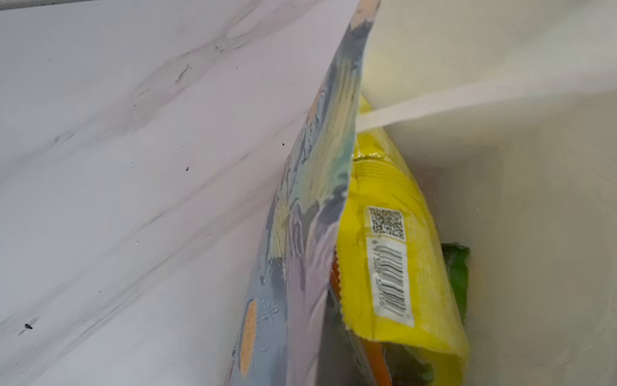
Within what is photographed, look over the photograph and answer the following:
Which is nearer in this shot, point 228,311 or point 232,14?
point 228,311

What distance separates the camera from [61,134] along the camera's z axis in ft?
1.125

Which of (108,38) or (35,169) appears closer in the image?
(35,169)

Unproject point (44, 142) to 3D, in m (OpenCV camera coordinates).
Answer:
(-0.223, -0.040, 0.339)

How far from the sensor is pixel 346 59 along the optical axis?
0.095 metres

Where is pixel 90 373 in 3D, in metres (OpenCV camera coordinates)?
(-0.166, 0.127, 0.310)

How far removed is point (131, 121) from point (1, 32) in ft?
0.451

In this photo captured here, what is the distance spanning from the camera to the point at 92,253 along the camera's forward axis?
1.073 feet

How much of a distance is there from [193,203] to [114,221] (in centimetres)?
6.4

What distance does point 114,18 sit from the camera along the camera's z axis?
373 millimetres

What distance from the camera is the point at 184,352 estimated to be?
32.2 cm

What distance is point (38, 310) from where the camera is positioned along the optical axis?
31.3cm

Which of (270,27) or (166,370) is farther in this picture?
(270,27)

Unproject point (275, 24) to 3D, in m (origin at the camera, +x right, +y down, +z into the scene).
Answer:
(-0.033, -0.156, 0.397)

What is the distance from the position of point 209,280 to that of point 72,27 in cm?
24.8

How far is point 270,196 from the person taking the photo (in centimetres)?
35.8

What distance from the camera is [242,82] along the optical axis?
0.378 metres

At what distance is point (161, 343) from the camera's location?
0.321 meters

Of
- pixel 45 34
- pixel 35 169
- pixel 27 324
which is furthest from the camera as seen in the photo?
pixel 45 34

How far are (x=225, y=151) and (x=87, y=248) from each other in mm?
134

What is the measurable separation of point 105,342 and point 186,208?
0.114 m

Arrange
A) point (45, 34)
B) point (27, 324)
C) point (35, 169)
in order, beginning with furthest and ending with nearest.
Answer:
point (45, 34) → point (35, 169) → point (27, 324)

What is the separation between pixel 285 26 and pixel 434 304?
0.302 meters
